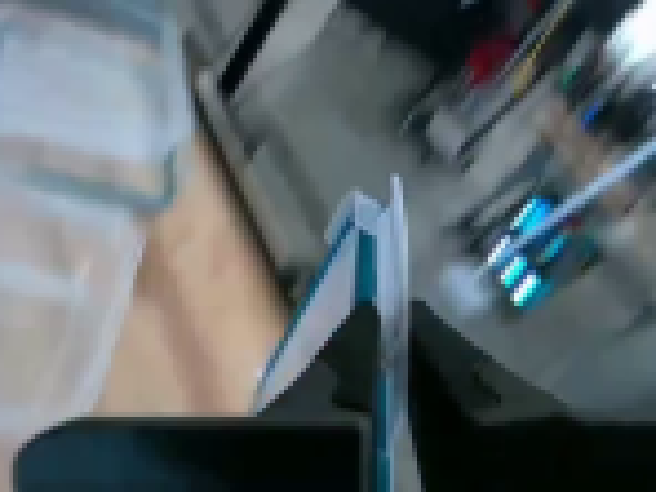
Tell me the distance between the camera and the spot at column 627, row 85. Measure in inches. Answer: The spot at column 627, row 85 sits about 109.2 in away.
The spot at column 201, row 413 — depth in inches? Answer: Estimated at 14.8 in.
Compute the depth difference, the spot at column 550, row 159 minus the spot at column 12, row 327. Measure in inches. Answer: Around 99.0 in deeper.
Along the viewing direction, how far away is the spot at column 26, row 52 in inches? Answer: Approximately 19.8 in.
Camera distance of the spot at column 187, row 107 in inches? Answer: 24.0 in from the camera.
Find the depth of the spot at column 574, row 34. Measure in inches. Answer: The camera is 107.3 in from the spot at column 574, row 34.
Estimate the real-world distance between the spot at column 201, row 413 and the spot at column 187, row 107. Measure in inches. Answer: Straight line: 16.2 in.
